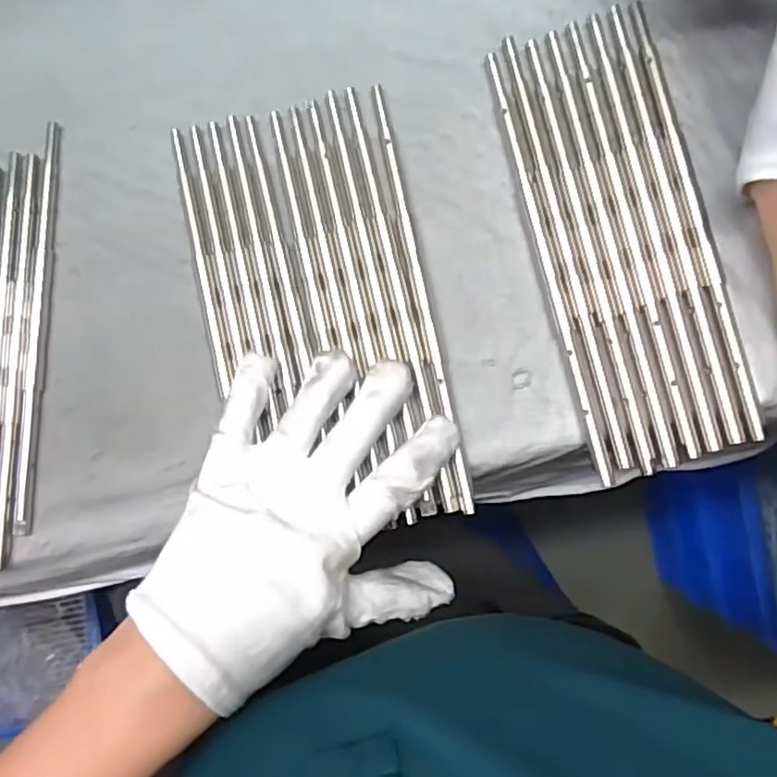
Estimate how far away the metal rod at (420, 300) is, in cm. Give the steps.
Opposite edges: (372, 93), (463, 512)
Actual span ≈ 20.9 cm
Span in the image = √((463 - 372)² + (512 - 93)²) = 429 px
Focal length ≈ 650 px
Distance from the camera = focal length · actual span / span in the image = 650 · 20.9 / 429 = 31.7 cm
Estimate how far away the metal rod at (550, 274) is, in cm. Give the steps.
Opposite edges: (493, 54), (610, 487)
Actual span ≈ 21.5 cm
Span in the image = √((610 - 493)² + (487 - 54)²) = 449 px
Distance from the camera = focal length · actual span / span in the image = 650 · 21.5 / 449 = 31.1 cm
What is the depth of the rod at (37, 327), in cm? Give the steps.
Opposite edges: (53, 123), (19, 534)
Actual span ≈ 21.5 cm
Span in the image = √((53 - 19)² + (534 - 123)²) = 412 px
Distance from the camera = focal length · actual span / span in the image = 650 · 21.5 / 412 = 33.9 cm
